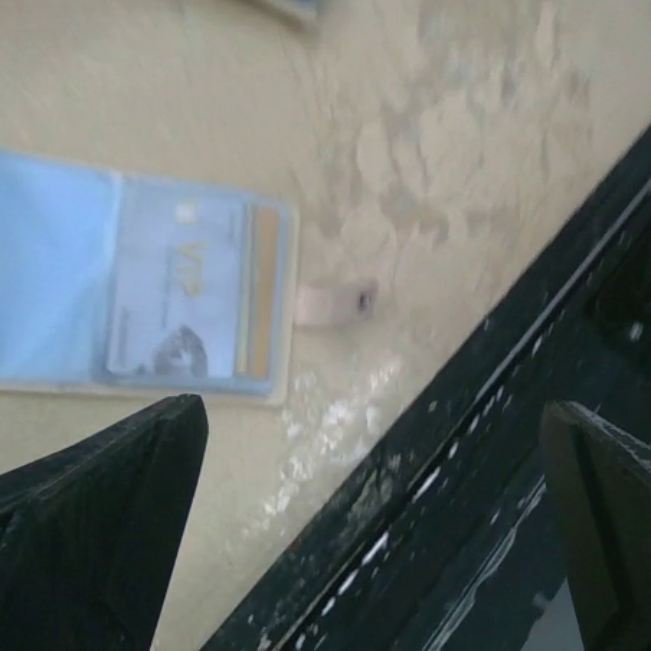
<question>Left/right offset of the beige bifold card holder located at 104,283 with respect to the end effector?</question>
<answer>left: 12.5 centimetres</answer>
<question>i need the depth for the beige bifold card holder located at 104,283</question>
<answer>27.3 centimetres</answer>
